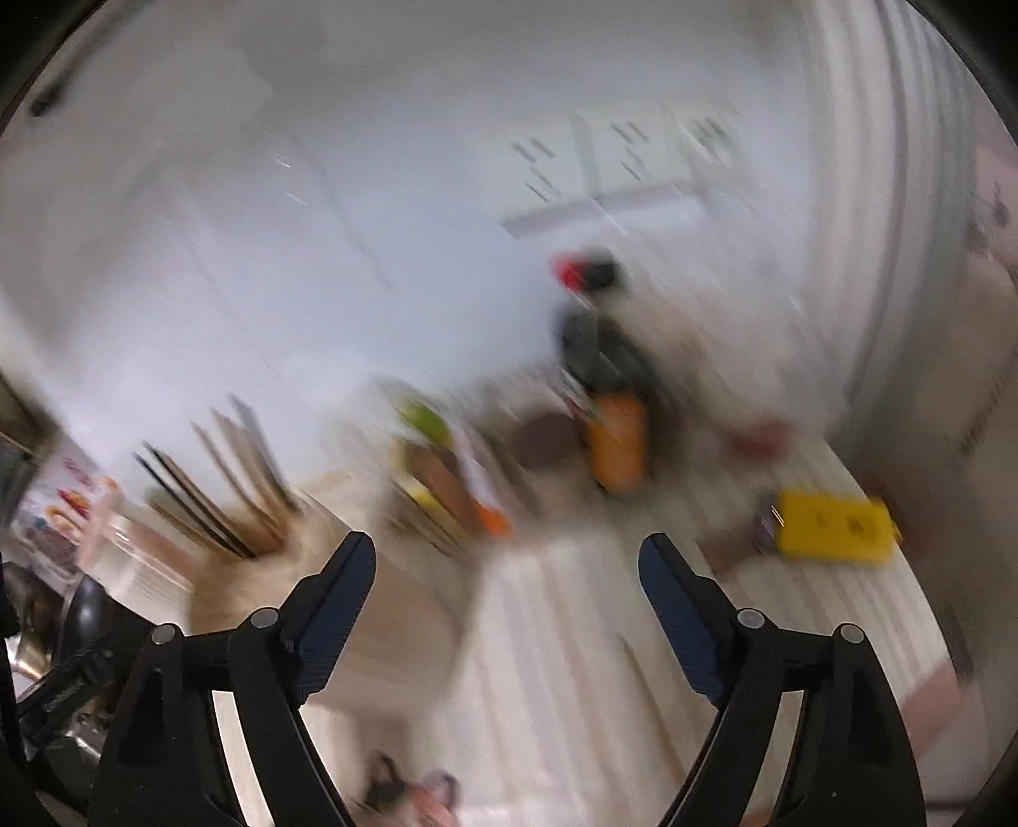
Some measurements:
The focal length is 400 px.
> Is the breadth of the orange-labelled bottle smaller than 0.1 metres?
yes
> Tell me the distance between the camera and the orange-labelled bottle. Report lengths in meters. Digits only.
0.308
